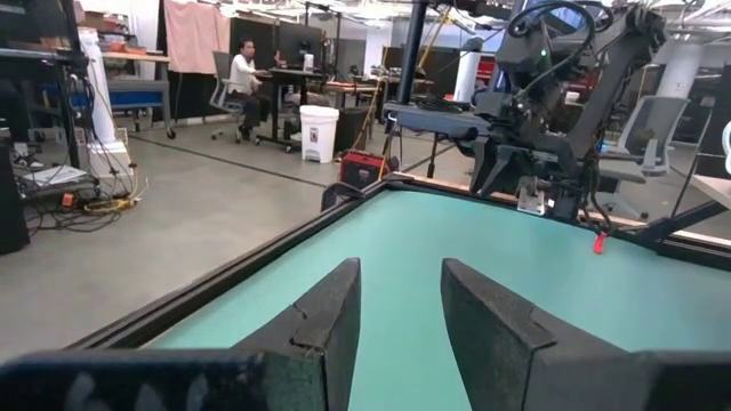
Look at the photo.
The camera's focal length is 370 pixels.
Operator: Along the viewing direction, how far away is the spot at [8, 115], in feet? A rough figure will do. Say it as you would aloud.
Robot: nine feet
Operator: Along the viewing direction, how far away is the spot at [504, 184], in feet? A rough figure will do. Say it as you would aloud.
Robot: two feet
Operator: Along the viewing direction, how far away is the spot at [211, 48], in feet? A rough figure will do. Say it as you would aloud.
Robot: fifteen feet
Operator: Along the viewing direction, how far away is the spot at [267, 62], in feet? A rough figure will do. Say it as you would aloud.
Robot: sixteen feet
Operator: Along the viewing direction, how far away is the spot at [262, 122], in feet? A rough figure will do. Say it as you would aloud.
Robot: eighteen feet
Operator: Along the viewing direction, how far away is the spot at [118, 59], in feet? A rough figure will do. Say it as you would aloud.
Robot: fourteen feet
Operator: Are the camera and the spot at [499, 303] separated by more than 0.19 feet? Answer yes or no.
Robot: yes
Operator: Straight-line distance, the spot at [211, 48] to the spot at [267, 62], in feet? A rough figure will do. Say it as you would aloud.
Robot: two feet
